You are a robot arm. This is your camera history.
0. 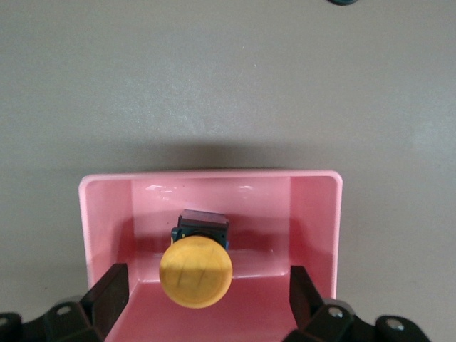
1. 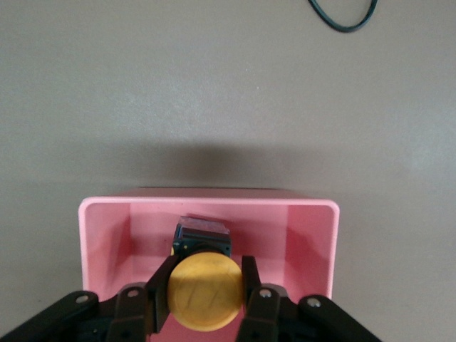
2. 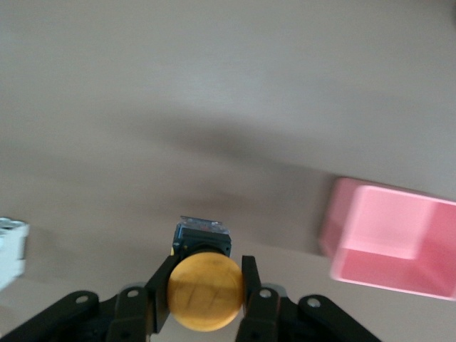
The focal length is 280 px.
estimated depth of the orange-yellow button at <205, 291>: 13.2 cm
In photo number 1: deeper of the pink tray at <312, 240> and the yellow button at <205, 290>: the pink tray
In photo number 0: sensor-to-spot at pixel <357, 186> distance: 23.3 cm
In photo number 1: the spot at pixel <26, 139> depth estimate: 20.2 cm
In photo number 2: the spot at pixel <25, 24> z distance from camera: 30.2 cm
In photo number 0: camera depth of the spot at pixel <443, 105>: 23.1 cm
